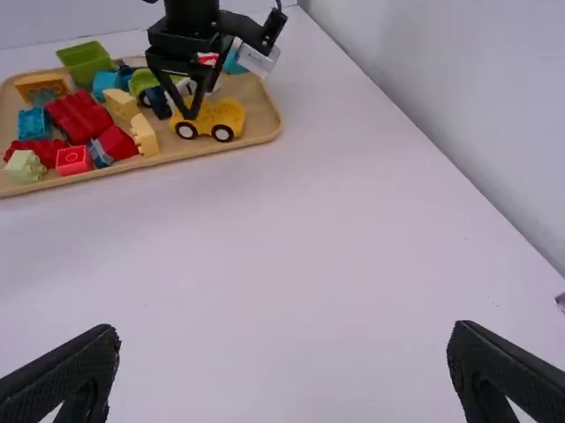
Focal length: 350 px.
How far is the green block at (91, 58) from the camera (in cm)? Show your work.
True size ≈ 6.5 cm
Edge pixels: (70, 73), (106, 49)
Size in the image = √((106 - 70)² + (73 - 49)²) = 43 px
Depth = focal length × true size / size in the image = 350 × 6.5 / 43 = 52.9 cm
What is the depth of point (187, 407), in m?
0.27
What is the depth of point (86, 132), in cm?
43.7
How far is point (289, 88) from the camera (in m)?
0.55
